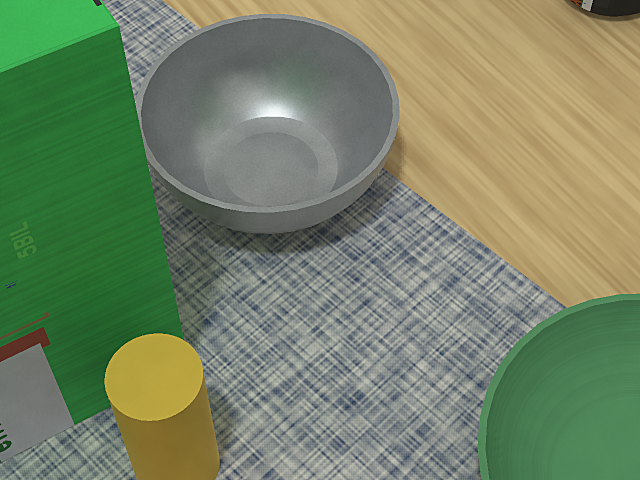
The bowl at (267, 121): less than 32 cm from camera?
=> no
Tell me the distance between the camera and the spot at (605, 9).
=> 58.9 cm
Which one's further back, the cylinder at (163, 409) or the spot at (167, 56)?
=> the spot at (167, 56)
